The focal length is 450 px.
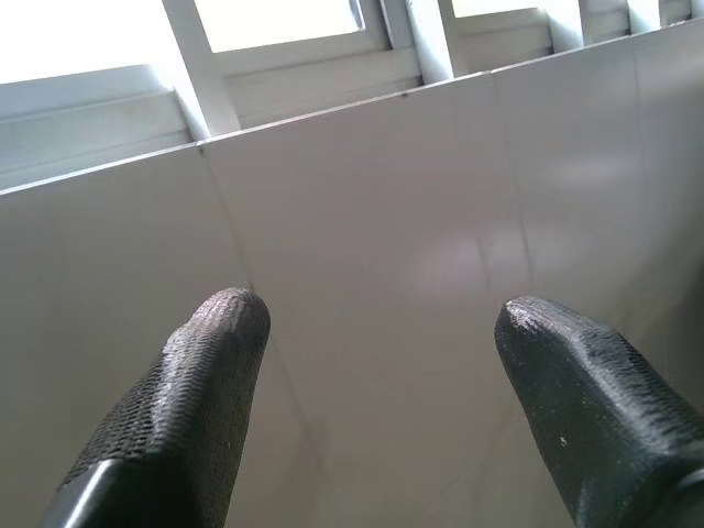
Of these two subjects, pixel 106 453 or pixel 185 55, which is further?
pixel 185 55

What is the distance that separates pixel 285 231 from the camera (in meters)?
0.212

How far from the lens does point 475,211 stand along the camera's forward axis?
288mm

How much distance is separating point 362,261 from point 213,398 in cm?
17.6

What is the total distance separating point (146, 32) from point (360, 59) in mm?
153

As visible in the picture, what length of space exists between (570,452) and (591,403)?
0.46 inches

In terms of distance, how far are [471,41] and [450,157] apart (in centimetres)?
19.2

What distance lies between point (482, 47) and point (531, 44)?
0.079 meters

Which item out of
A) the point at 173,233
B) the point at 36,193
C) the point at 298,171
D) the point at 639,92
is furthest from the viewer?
the point at 639,92

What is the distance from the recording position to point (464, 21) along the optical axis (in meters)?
0.394

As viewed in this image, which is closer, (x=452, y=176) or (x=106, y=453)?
(x=106, y=453)

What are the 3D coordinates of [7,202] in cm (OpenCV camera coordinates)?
(-11.8, -2.1, 15.1)

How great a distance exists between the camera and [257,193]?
0.202 meters

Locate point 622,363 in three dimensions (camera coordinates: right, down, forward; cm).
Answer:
(4.0, 1.5, 6.6)

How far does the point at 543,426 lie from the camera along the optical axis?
81mm

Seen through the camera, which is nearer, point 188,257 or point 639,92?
point 188,257

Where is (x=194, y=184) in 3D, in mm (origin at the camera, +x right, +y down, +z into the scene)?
(-67, -33, 185)

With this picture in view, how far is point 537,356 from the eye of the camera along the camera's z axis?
0.083 meters

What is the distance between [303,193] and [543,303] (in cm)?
14.5

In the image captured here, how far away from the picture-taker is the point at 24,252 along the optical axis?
155 millimetres

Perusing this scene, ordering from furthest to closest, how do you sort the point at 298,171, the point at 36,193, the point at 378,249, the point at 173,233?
1. the point at 378,249
2. the point at 298,171
3. the point at 173,233
4. the point at 36,193

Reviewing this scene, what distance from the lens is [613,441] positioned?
61mm

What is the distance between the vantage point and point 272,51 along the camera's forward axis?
29.7 centimetres
